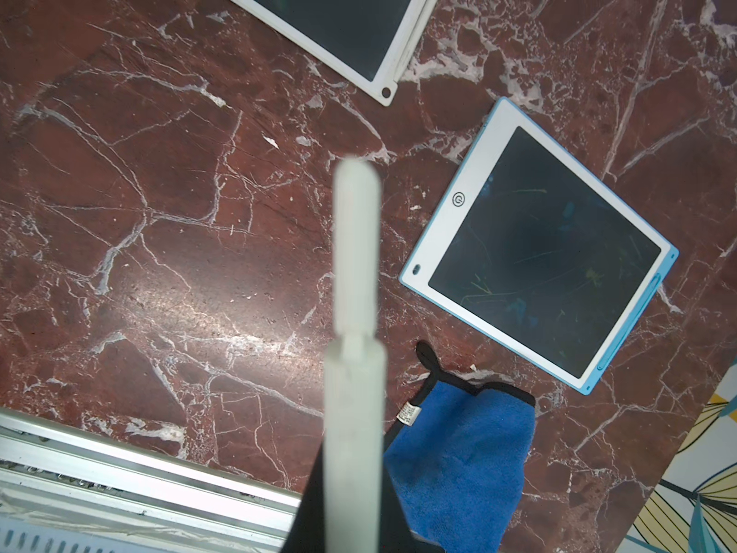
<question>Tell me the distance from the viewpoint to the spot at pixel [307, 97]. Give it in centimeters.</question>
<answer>26.1</answer>
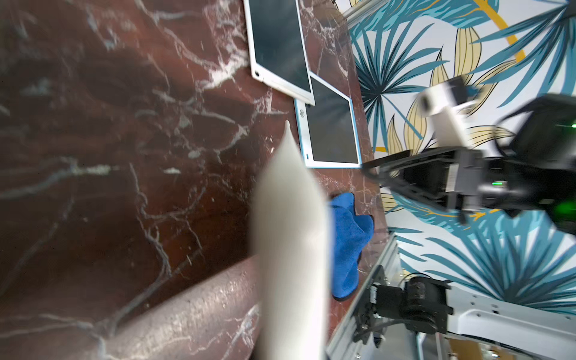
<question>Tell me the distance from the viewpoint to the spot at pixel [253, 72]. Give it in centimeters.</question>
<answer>27.9</answer>
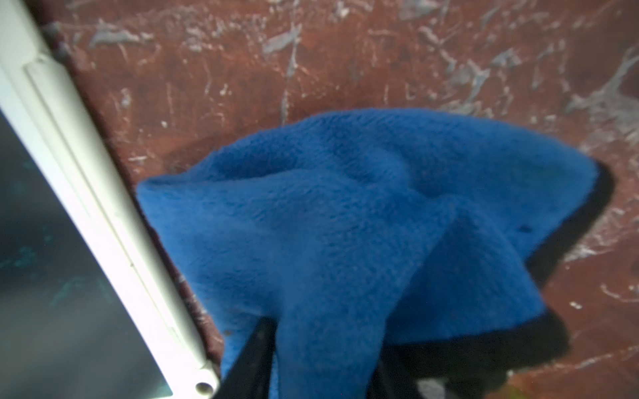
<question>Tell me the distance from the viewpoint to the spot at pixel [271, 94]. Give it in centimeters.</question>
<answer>7.4</answer>
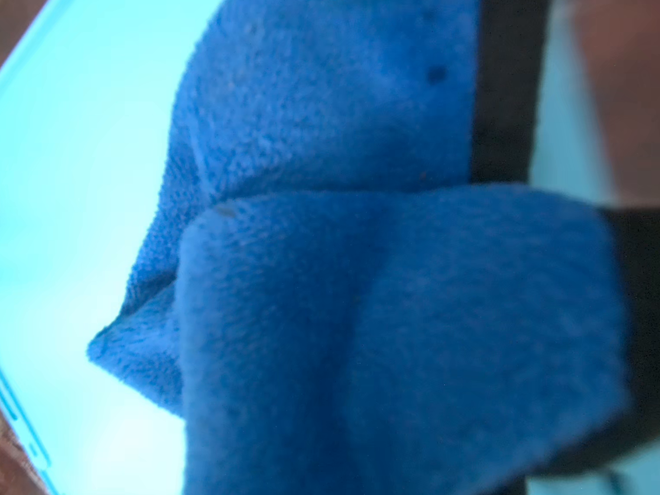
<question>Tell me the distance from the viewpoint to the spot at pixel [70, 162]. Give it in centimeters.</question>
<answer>9.9</answer>
